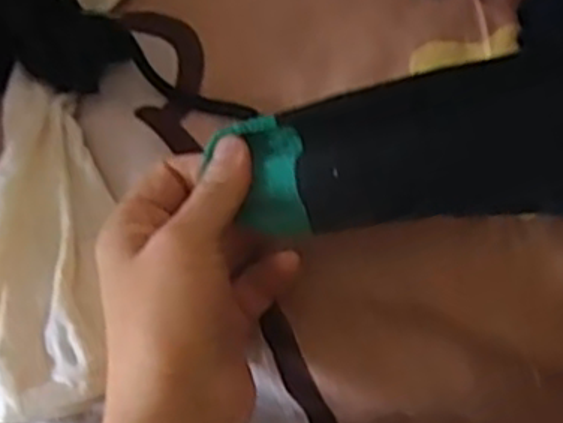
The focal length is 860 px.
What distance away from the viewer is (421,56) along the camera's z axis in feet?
1.446

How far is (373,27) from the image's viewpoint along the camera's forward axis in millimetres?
457

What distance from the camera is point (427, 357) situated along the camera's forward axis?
0.393 metres

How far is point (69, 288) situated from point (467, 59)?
0.727 feet

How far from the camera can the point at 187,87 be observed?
463mm

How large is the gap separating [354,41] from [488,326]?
0.542 ft

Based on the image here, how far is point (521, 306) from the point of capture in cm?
38.3

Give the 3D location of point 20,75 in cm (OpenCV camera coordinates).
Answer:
(-12.4, -6.5, 45.5)

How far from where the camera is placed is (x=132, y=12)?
0.497m

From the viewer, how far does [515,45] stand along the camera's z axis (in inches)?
17.12

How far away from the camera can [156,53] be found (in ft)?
1.561

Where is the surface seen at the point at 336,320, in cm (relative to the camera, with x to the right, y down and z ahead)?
(2.6, 4.9, 38.7)

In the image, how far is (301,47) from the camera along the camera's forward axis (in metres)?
0.463

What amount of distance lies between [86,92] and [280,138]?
13.4 cm

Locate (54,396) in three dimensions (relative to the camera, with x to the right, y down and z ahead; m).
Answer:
(-0.095, 0.080, 0.384)
